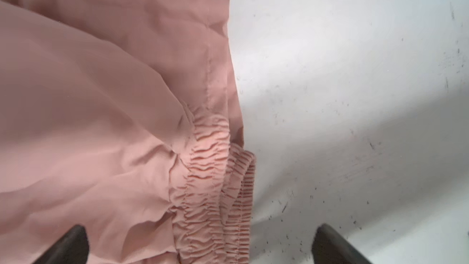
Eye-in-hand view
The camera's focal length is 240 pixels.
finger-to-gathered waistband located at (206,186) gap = 9.8 cm
